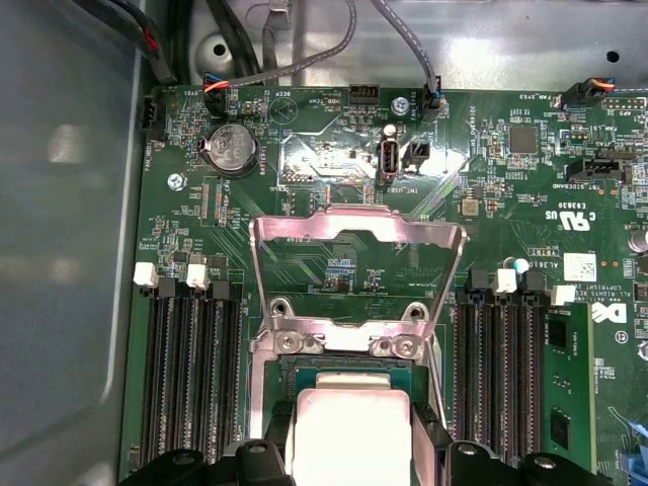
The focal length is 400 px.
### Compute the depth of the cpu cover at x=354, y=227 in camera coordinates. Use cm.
Approximately 11.2 cm.

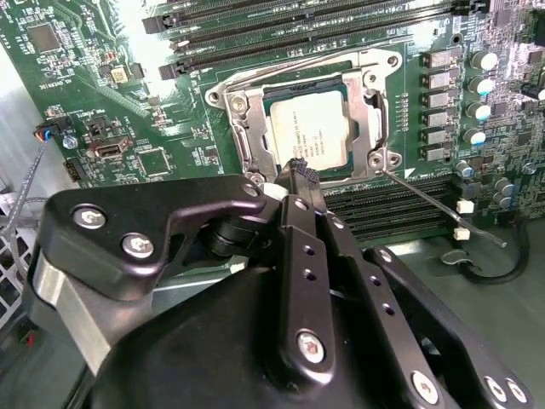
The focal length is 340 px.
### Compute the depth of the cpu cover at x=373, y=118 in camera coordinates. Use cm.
Approximately 17.1 cm.

